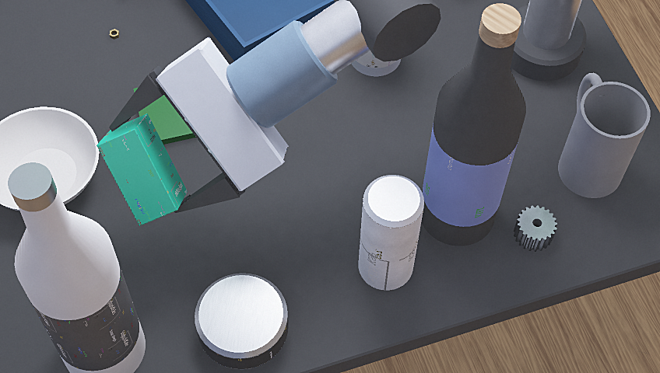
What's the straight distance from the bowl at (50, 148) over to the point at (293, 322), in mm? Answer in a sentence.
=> My estimate is 318 mm.
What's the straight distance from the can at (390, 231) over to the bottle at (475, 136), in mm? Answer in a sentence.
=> My estimate is 111 mm.
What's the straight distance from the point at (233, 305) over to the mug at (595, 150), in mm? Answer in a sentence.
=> My estimate is 370 mm.
